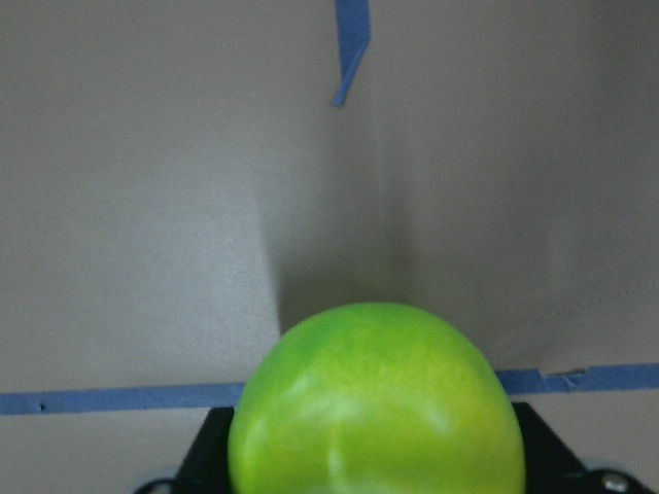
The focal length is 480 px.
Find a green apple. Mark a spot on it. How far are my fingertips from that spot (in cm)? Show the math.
Where the fingertips would meet: pixel (366, 419), depth ≈ 16.0 cm
Green apple: pixel (374, 398), depth ≈ 11.4 cm
Forward = object depth − fingertip depth = 11.4 − 16.0 = -4.6 cm
Right of the fingertips ≈ -0.2 cm
Down from the fingertips ≈ -2.1 cm
Distance = √(forward² + right² + down²) = √((-4.6)² + (-0.2)² + (-2.1)²) = 5.1 cm
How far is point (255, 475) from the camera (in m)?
0.12
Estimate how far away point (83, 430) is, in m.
0.19
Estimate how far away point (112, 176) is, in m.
0.16
